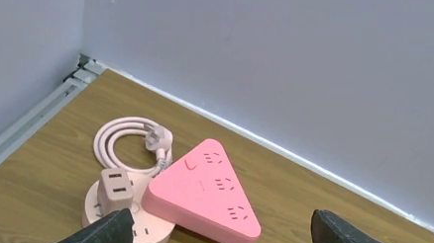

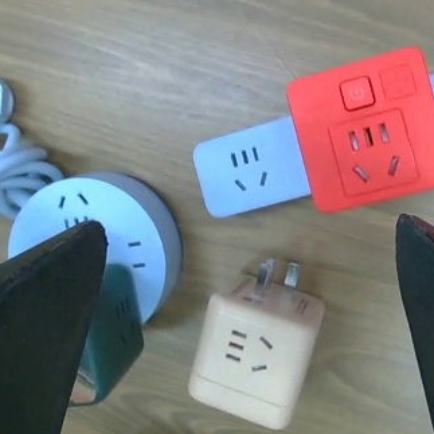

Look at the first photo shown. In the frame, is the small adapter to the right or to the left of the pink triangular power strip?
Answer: Left.
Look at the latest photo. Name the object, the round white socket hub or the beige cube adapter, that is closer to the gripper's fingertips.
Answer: The beige cube adapter.
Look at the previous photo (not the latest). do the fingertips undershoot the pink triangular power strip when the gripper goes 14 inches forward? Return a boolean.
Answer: False
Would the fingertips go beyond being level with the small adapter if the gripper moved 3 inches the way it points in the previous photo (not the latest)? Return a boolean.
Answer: False
